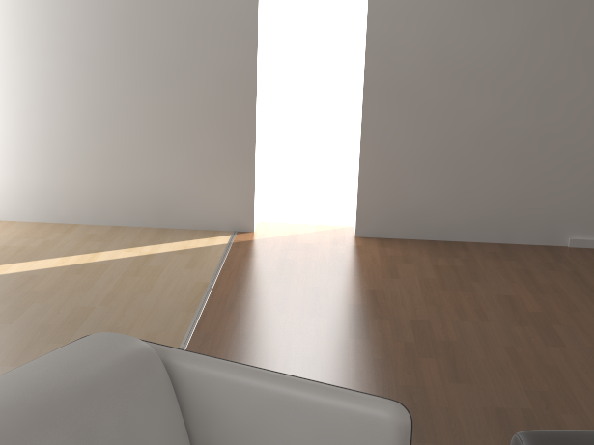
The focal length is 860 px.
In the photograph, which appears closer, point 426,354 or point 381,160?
point 426,354

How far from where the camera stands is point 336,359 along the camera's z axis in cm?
385

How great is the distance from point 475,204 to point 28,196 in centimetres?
305

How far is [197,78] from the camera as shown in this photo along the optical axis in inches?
226

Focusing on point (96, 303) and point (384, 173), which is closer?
point (96, 303)

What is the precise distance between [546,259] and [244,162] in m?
2.12

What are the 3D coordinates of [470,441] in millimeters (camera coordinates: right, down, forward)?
(649, 820, 3135)

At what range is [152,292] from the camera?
468 cm

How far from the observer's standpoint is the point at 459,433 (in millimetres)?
3191

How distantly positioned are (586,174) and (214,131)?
8.35 feet

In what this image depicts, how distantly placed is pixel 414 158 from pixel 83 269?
2276 millimetres

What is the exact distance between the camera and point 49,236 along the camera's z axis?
5698 mm

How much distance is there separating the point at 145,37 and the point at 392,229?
6.79ft

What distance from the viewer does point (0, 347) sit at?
3.89 meters

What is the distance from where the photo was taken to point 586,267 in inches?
213

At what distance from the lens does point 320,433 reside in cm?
204

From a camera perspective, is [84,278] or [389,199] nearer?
[84,278]

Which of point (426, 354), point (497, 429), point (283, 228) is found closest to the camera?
point (497, 429)

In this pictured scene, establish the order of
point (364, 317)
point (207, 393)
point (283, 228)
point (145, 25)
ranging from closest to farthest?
point (207, 393) → point (364, 317) → point (145, 25) → point (283, 228)

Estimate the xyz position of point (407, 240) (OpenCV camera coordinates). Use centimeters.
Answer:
(76, 13, 589)

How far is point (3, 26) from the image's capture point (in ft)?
18.8

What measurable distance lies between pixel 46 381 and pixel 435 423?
1.78 meters

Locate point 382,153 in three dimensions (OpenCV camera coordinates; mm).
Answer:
(584, -464, 5796)
